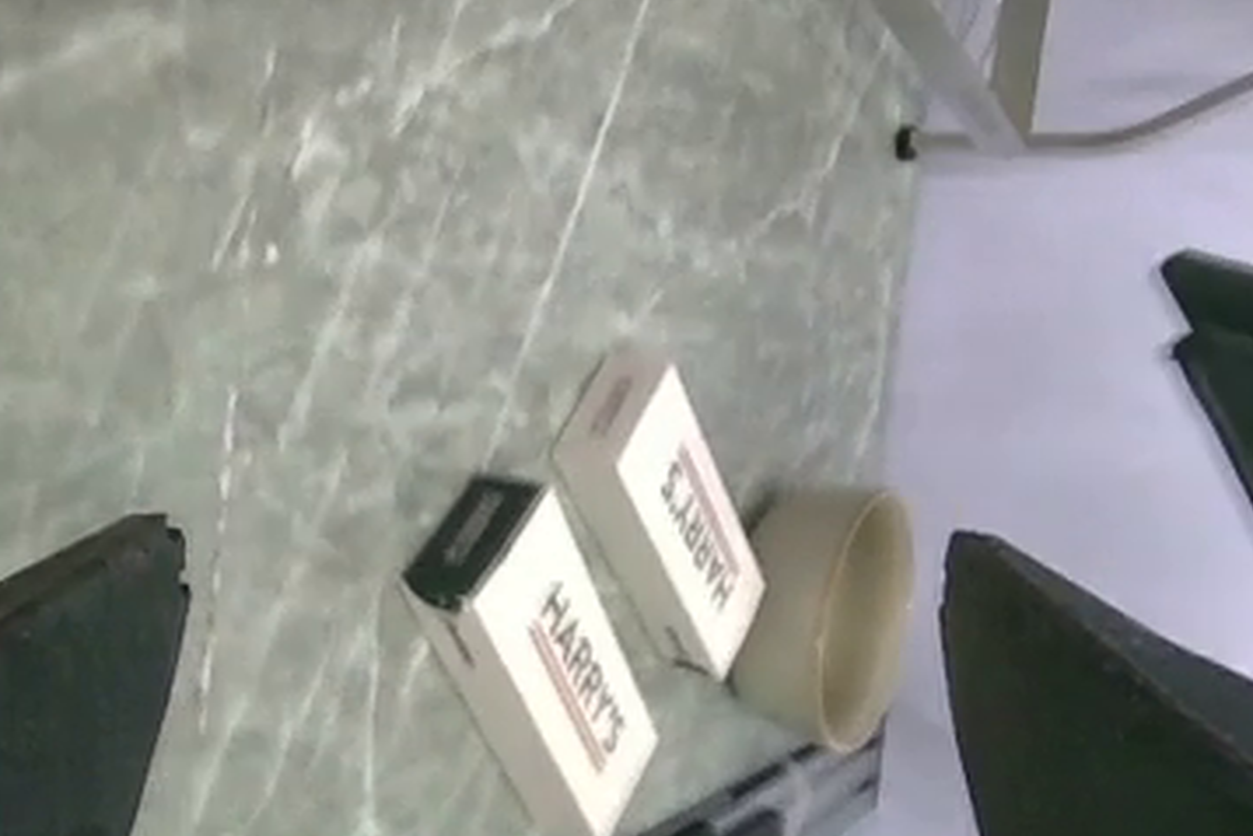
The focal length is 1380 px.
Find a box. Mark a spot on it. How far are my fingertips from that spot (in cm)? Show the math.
Where the fingertips would meet: pixel (560, 556), depth ≈ 14.9 cm
Box: pixel (498, 585), depth ≈ 48.0 cm
Forward = object depth - fingertip depth = 48.0 - 14.9 = 33.1 cm
Right of the fingertips ≈ -3.5 cm
Down from the fingertips ≈ 5.0 cm
Distance = √(forward² + right² + down²) = √(33.1² + (-3.5)² + 5.0²) = 33.7 cm
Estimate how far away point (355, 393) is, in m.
0.452
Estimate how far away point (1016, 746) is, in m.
0.120
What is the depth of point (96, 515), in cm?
36.7
